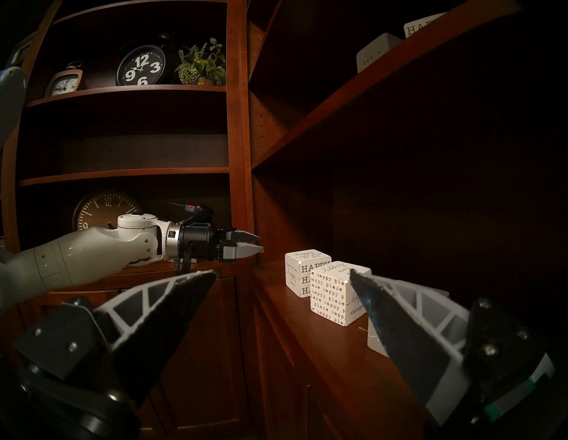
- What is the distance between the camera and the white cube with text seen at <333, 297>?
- ~33.4 centimetres
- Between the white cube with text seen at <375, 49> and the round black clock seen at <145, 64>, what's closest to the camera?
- The white cube with text
